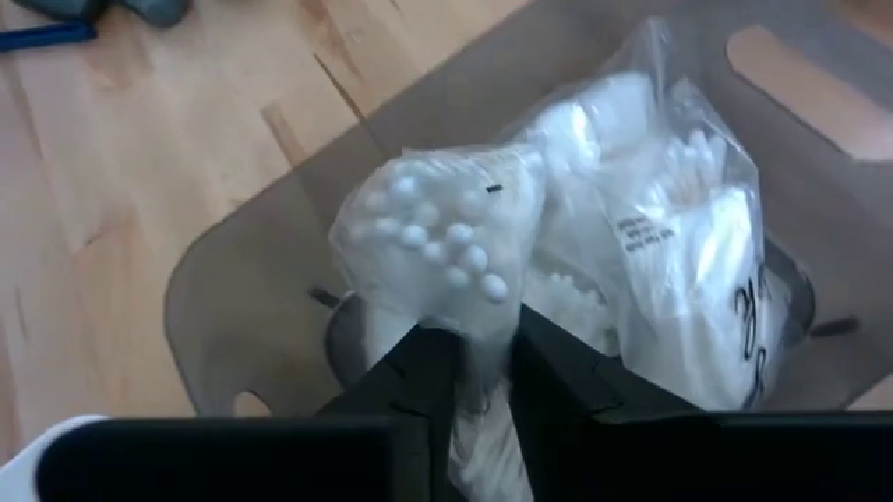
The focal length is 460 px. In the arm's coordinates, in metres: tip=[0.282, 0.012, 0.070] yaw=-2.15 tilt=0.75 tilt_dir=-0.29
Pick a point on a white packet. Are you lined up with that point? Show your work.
White packet: pixel (440, 258)
Where the gripper would land if it went straight down: (487, 326)
Error right in the picture ≈ -0.005 m
Error up in the picture ≈ 0.010 m
Picture right, in the arm's axes = (cos(yaw), sin(yaw)) = (cos(-2.15), sin(-2.15)) = (-0.547, -0.837)
Picture up, in the arm's axes = (-sin(yaw), cos(yaw)) = (0.837, -0.547)
Move = error right · picture right + error up · picture up = -0.005 · (-0.547, -0.837) + 0.010 · (0.837, -0.547) = (0.011, -0.001) m
New position = tip + move = (0.282, 0.012) + (0.011, -0.001) = (0.293, 0.011) m
Distance to move = √(0.011² + (-0.001)²) = 0.011 m
Lined up (within 0.02 m)? 0.011 < 0.02, so yes
